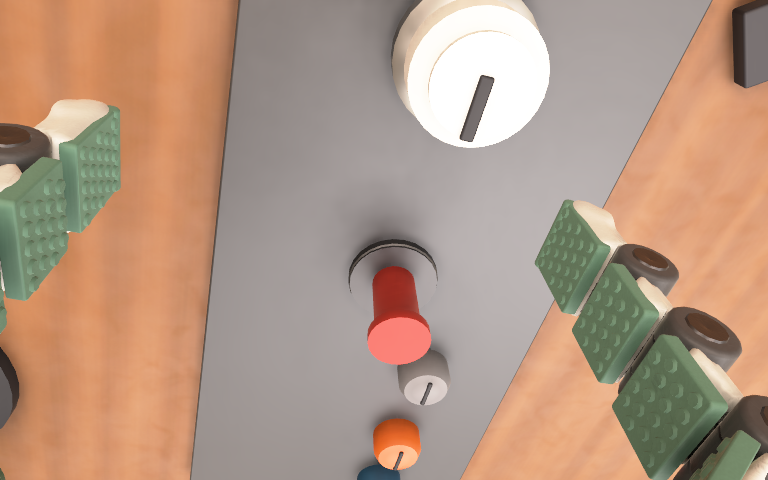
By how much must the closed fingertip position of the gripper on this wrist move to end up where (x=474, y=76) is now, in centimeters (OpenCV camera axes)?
(5.5, -7.0, 13.2)

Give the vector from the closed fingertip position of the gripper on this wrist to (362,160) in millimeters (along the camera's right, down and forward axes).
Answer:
(-5, -40, 222)

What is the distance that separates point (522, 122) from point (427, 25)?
2.89 inches

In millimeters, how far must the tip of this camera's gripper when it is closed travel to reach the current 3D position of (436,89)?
154

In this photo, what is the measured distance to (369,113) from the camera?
0.353 meters

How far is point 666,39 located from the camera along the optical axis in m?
0.337

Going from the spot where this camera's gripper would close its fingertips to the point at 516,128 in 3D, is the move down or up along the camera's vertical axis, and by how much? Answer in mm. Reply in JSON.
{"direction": "up", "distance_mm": 49}

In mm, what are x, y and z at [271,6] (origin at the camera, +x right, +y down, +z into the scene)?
(-64, -133, 316)

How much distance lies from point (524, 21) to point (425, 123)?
0.071 meters

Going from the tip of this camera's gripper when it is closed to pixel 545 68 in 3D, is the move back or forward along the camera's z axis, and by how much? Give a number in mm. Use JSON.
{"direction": "forward", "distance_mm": 141}

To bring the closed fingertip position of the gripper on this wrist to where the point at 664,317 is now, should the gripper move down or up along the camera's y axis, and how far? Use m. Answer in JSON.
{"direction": "down", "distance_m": 0.029}

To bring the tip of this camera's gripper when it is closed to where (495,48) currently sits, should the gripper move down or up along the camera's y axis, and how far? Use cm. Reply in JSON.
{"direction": "up", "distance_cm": 8.2}

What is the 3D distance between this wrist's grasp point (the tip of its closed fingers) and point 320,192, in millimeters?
237

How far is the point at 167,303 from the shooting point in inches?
17.45

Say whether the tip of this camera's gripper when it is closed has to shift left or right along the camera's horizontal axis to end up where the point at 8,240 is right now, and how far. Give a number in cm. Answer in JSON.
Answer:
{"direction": "left", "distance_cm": 5.6}

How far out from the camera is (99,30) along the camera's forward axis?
330mm

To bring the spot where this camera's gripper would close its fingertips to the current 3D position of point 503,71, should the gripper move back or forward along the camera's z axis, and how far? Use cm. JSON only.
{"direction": "forward", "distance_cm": 13.1}

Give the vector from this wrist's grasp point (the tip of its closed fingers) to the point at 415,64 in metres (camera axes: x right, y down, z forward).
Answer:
(0.026, -0.078, 0.137)

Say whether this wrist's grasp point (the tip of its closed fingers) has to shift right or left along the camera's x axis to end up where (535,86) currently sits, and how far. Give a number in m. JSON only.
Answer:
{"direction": "right", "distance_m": 0.087}

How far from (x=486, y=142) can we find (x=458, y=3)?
0.244ft
